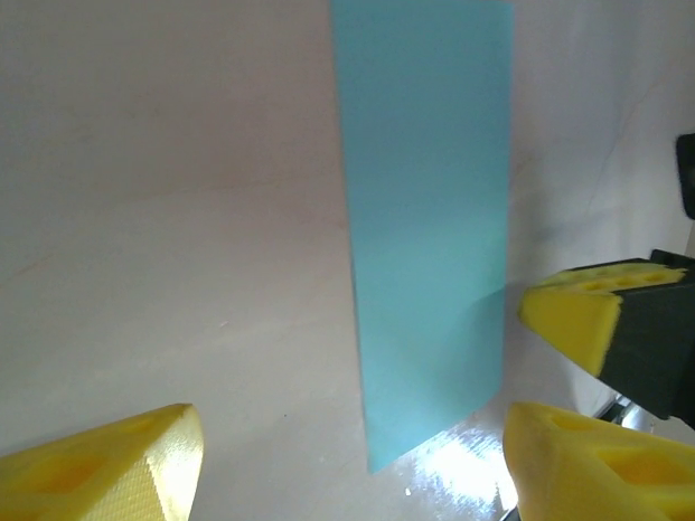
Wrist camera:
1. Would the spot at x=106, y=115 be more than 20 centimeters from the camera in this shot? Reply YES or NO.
NO.
